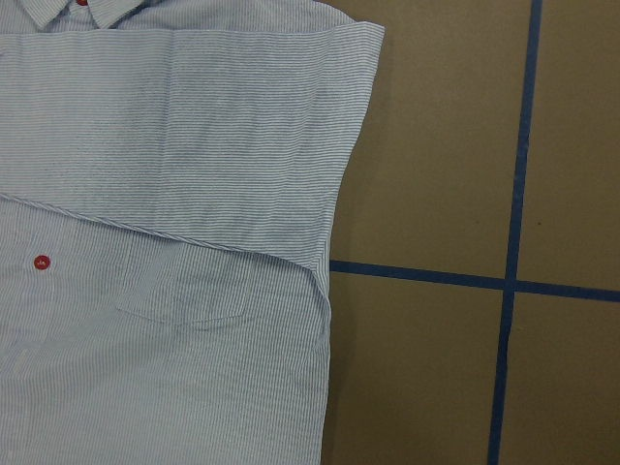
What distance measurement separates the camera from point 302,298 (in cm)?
39.0

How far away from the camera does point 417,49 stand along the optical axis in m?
0.404

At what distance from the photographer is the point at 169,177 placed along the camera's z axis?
391 mm

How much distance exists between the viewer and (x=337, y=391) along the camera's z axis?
0.389 m

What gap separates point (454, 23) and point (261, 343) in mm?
334

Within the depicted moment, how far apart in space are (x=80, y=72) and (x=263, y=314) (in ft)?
0.883

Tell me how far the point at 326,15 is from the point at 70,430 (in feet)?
1.387

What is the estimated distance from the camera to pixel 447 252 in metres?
0.395

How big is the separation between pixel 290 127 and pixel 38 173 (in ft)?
0.732

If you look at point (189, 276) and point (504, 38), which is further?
point (504, 38)

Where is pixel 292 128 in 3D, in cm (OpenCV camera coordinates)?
(-1.7, -9.0, 39.0)

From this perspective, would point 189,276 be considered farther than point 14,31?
No

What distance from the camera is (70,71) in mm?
397

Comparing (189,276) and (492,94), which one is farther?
(492,94)

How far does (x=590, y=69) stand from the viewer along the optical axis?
0.404 m

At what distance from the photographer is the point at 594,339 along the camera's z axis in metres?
0.392

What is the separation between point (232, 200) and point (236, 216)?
1.5 centimetres

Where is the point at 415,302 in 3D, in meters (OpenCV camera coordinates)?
(0.091, 0.063, 0.393)

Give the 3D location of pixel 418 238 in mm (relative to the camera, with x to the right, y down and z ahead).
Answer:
(95, 7, 396)

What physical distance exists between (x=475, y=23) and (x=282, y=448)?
0.412m

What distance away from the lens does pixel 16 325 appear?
38.6 cm
